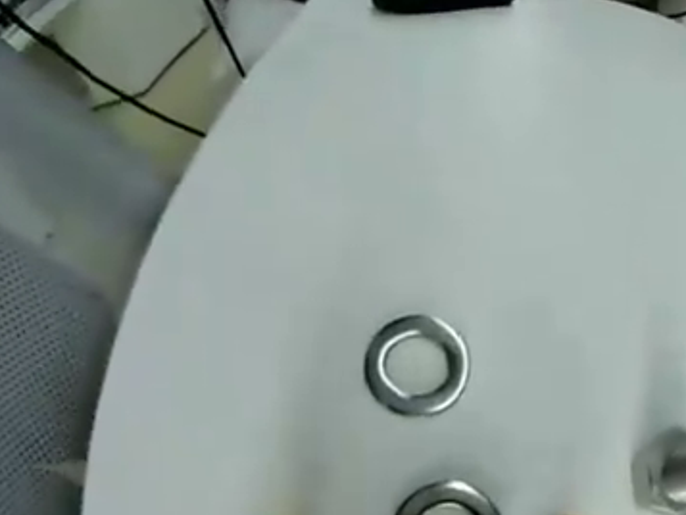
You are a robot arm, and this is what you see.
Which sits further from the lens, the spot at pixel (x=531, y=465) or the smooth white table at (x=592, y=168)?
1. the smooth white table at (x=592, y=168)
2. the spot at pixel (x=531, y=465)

1.

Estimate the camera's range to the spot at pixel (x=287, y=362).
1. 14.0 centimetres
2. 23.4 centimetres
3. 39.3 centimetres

1.

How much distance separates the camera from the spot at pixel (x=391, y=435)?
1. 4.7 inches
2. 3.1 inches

1.

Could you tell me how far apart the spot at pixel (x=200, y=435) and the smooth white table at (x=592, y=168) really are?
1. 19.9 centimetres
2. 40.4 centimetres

1.

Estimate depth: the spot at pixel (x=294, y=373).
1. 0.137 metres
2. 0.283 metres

1.

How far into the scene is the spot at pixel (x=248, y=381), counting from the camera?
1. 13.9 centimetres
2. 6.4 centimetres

1.

